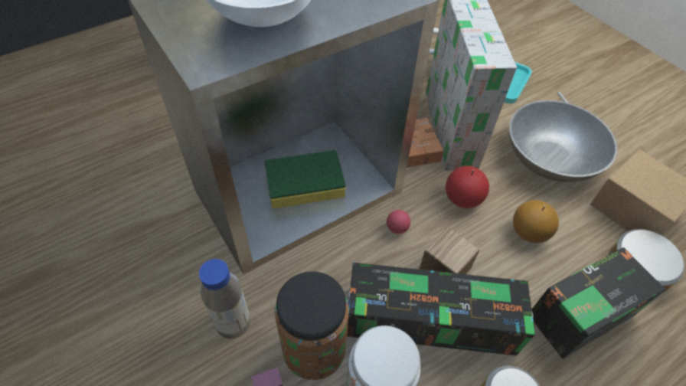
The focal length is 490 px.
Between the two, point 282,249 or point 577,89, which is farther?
point 577,89

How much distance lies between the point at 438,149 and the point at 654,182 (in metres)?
0.302

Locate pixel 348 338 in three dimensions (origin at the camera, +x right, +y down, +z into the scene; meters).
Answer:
(0.007, 0.179, 0.609)

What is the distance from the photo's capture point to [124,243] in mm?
683

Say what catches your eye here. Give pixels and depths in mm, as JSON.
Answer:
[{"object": "bowl", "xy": [561, 141], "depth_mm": 814}, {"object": "box", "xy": [442, 308], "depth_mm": 561}]

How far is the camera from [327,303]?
1.613ft

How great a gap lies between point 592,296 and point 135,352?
0.541m

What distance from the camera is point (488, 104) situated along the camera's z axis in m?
0.668

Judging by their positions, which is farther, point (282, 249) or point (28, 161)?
point (28, 161)

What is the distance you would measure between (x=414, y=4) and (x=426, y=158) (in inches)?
12.50

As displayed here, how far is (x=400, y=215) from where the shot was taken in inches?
26.80

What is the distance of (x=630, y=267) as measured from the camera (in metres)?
0.590

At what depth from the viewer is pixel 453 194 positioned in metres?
0.703

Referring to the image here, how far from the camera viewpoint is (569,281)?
1.894 ft

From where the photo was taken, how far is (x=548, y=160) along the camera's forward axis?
79.0 cm

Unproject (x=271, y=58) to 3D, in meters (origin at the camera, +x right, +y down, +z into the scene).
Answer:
(-0.063, -0.118, 0.434)

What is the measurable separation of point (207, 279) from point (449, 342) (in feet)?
0.964

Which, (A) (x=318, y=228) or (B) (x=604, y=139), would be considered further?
(B) (x=604, y=139)
